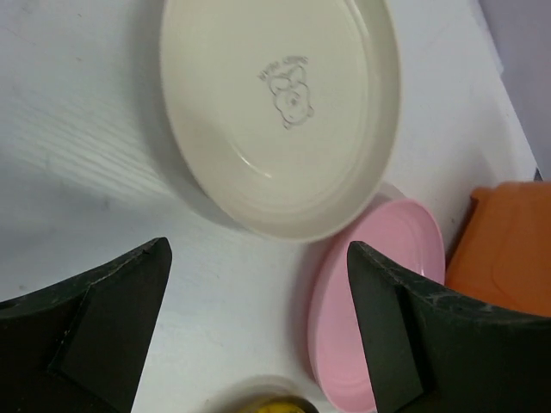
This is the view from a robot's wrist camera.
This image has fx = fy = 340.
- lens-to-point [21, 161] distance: 0.147 m
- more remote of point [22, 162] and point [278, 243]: point [278, 243]
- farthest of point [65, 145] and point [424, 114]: point [424, 114]
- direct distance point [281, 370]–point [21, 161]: 0.223 m
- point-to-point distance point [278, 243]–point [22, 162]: 0.159 m
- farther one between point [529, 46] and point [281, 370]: point [529, 46]
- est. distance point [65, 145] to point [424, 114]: 0.332 m
